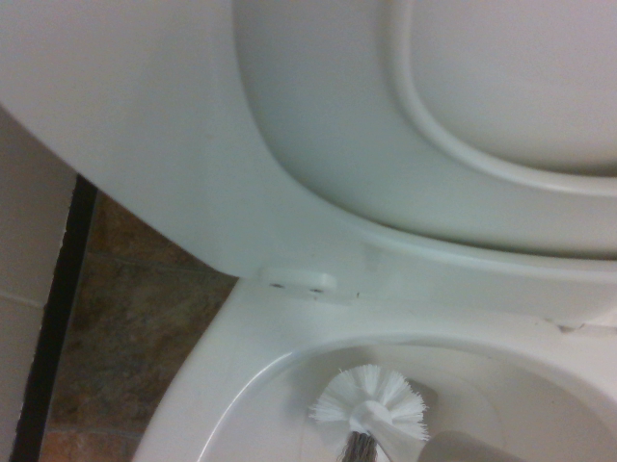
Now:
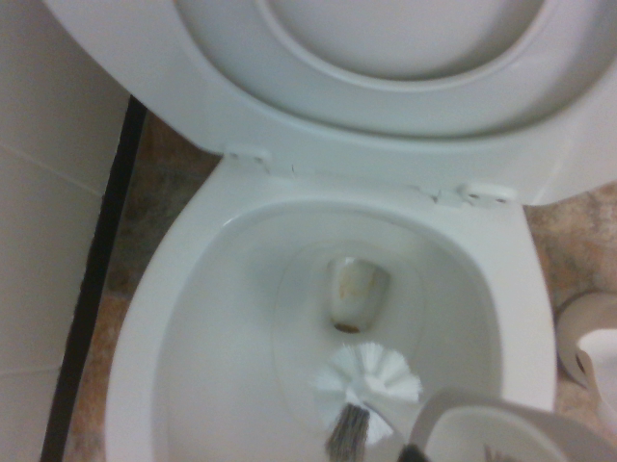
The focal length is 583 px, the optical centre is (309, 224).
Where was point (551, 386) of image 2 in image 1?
out of view
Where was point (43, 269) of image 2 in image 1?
out of view
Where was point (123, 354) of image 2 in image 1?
out of view
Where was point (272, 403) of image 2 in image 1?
out of view
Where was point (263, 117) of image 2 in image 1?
[331, 236]
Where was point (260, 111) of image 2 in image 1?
[330, 228]
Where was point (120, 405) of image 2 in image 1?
out of view
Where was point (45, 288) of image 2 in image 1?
out of view
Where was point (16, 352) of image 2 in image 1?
out of view
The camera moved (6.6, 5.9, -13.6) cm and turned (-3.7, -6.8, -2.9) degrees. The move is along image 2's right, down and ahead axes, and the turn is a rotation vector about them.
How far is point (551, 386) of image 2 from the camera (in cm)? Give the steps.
Same point in image 1: out of view, so can't triangulate
Depth by eye: about 42.8 cm
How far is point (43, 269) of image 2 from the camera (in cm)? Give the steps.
Same point in image 1: out of view, so can't triangulate
Depth by eye: about 60.6 cm
